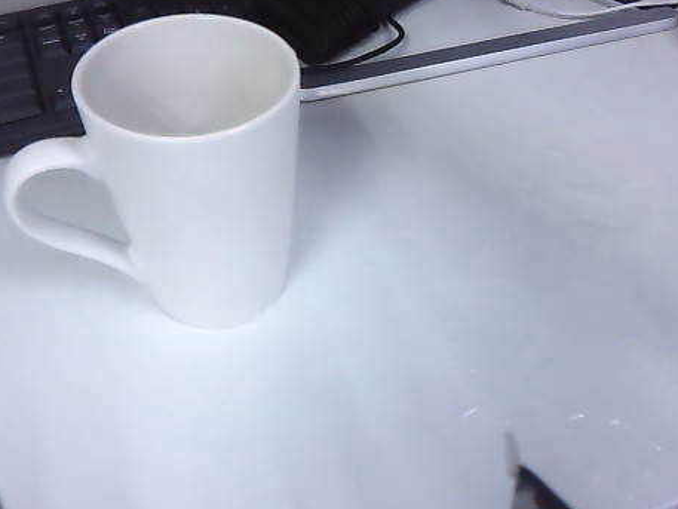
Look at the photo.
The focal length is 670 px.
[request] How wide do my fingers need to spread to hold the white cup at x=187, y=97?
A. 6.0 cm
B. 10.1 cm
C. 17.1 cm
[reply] B
